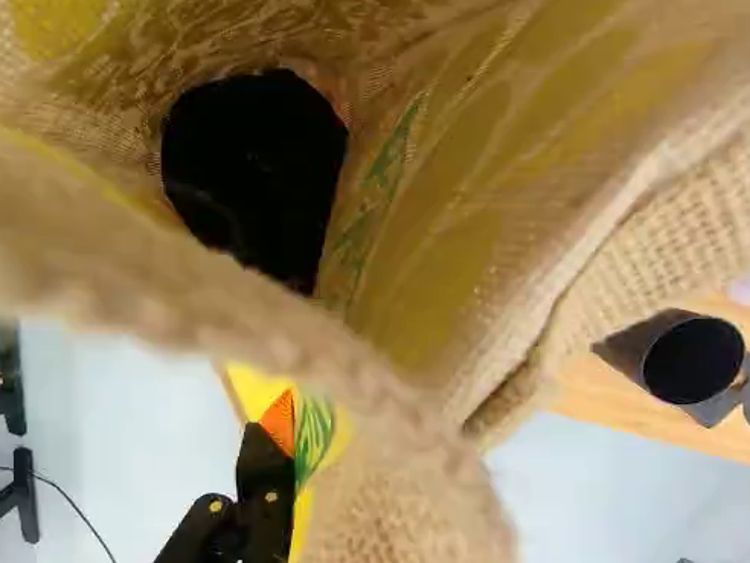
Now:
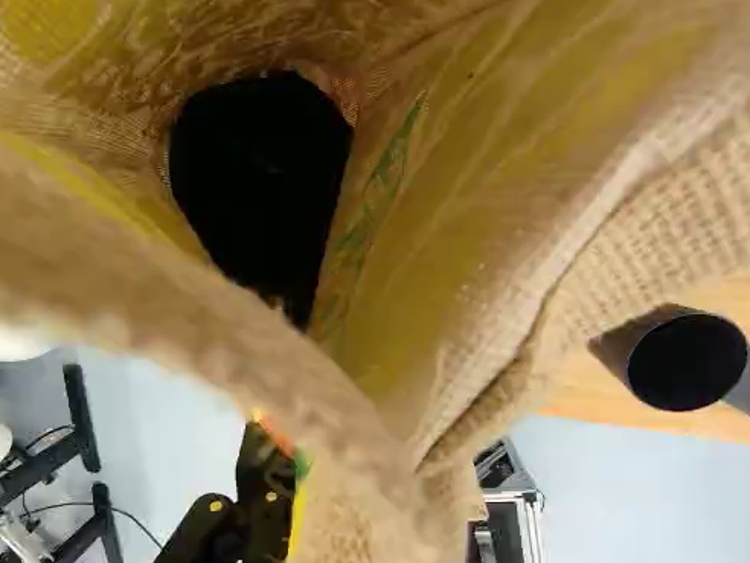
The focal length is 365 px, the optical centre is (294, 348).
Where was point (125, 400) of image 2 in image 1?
[68, 359]
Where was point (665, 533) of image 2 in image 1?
[574, 534]
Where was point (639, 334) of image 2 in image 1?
[654, 336]
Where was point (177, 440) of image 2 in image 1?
[122, 408]
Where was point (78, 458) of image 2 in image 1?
[1, 418]
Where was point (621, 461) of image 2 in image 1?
[548, 467]
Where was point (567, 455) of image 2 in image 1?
[504, 457]
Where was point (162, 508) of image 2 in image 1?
[90, 482]
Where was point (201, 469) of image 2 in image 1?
[145, 441]
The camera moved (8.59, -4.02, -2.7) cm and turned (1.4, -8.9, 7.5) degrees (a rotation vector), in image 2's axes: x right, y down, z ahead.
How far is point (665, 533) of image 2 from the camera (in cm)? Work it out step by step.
Match in image 1: (574, 534)
Lens distortion: too large to triangulate
Estimated depth ≈ 109.0 cm
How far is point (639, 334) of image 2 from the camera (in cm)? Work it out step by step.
Match in image 1: (654, 336)
Lens distortion: too large to triangulate
Estimated depth ≈ 29.2 cm
